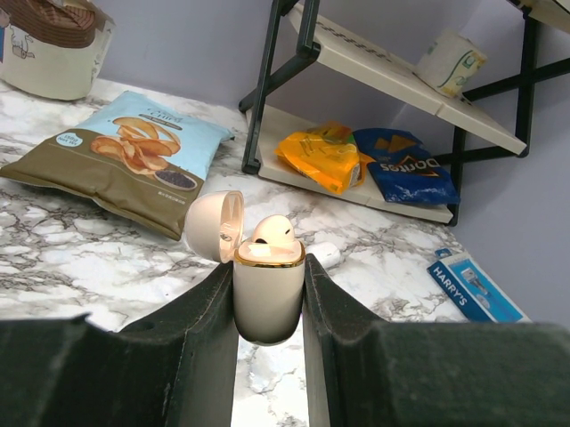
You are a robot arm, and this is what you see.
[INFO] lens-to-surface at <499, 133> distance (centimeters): 63.6
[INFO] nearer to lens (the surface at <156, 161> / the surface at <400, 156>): surface at <156, 161>
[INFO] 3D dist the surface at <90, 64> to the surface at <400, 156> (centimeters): 62.8
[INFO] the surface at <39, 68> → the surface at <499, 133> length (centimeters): 74.2
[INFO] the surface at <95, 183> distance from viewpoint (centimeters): 38.4
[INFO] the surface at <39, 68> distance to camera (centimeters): 45.8
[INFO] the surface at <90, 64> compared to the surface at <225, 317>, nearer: surface at <225, 317>
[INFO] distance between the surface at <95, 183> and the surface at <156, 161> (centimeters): 8.3
